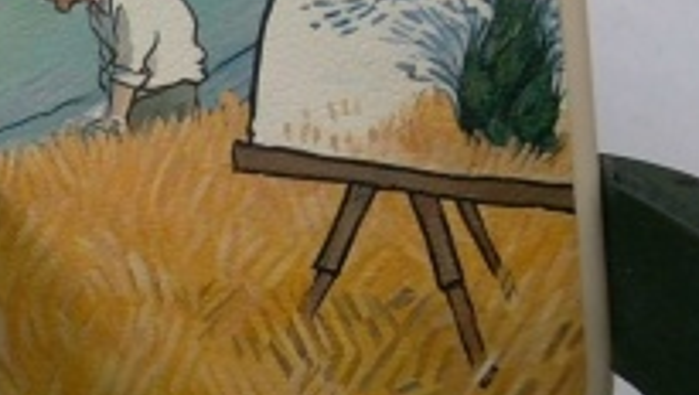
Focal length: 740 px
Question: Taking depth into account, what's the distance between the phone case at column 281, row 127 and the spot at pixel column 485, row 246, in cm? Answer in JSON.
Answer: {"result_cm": 2.8}

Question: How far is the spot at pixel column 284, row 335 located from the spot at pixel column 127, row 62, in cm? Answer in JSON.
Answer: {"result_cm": 3.7}

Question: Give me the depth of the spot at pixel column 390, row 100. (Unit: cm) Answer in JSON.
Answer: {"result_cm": 9.0}

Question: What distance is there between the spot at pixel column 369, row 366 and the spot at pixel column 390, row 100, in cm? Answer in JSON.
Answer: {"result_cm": 3.1}

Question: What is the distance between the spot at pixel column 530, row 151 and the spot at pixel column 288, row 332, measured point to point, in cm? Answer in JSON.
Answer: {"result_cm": 3.6}

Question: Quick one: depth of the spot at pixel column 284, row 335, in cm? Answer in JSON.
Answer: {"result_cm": 8.7}

